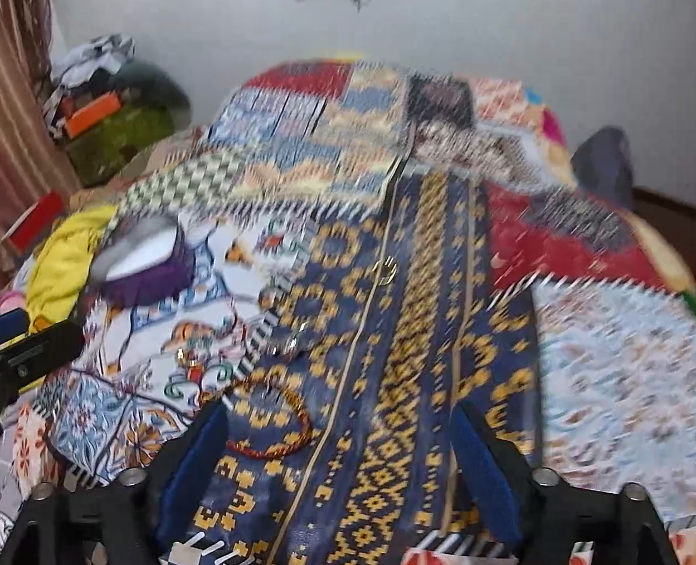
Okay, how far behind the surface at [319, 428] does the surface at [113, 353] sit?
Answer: 3.8 cm
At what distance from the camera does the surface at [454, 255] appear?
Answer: 26.6 cm
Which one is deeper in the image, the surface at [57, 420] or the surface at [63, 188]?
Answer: The surface at [63, 188]
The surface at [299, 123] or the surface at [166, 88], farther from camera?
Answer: The surface at [166, 88]
